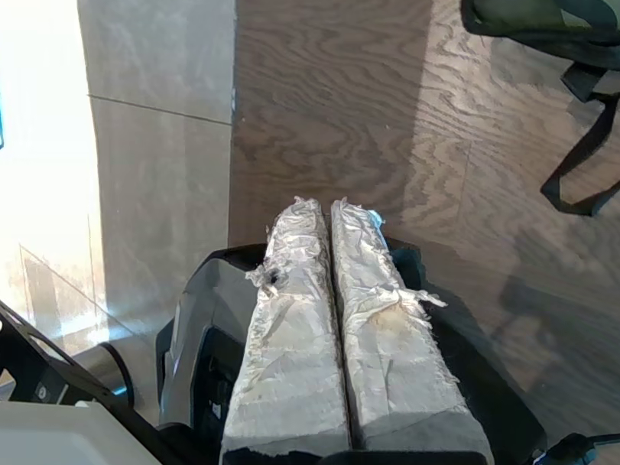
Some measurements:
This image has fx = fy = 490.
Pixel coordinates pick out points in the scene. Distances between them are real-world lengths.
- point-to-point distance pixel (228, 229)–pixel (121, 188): 16 inches
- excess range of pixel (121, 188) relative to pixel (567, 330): 24 inches
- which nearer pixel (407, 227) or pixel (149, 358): Pixel (407, 227)
